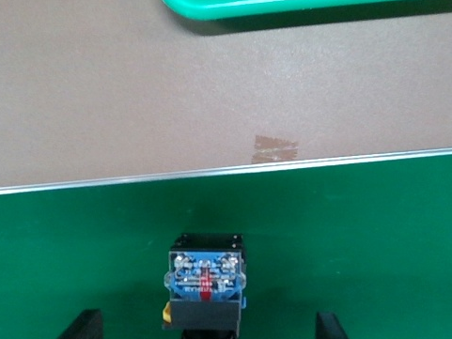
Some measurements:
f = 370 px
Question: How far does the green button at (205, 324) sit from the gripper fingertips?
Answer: 1.7 centimeters

